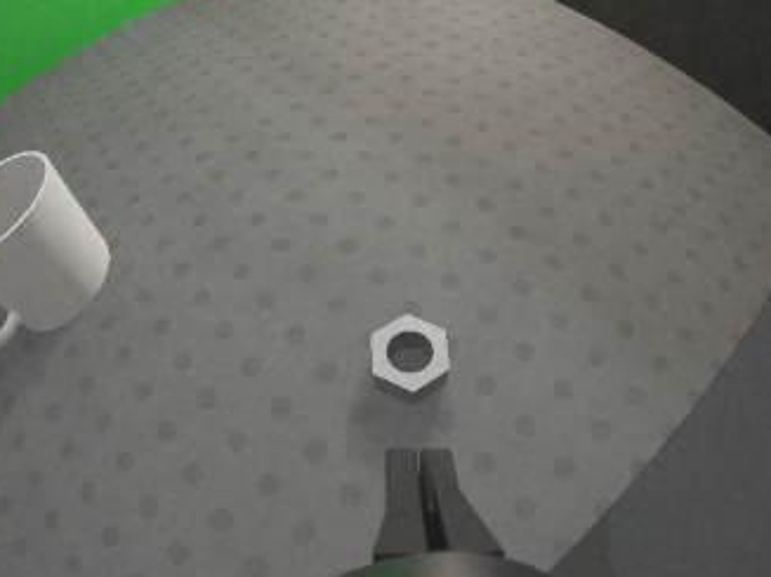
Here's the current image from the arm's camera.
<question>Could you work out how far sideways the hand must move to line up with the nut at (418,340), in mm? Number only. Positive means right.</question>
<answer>+7</answer>
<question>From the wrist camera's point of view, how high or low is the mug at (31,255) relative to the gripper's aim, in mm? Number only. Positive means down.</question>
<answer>-62</answer>
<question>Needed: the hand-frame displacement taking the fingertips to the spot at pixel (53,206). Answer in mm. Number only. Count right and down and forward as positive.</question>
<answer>[-207, -89, +129]</answer>
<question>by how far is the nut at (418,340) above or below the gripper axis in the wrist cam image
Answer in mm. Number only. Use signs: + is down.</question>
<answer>-5</answer>
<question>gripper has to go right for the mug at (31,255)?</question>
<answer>no</answer>
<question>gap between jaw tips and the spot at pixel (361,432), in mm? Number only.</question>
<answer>111</answer>
